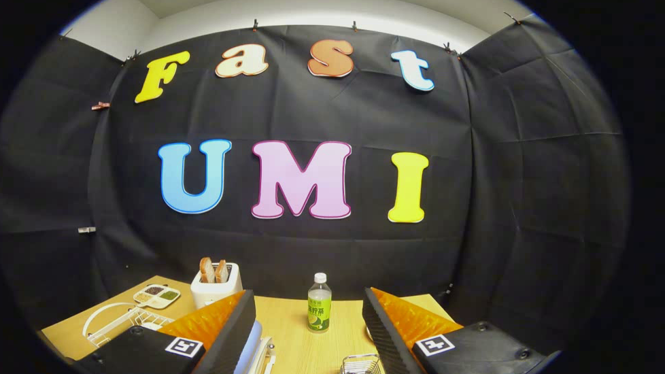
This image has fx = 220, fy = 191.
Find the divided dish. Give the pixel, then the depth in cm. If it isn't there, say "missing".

(157, 296), 48.1 centimetres

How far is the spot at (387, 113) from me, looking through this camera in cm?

roughly 81.1 centimetres

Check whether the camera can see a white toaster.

yes

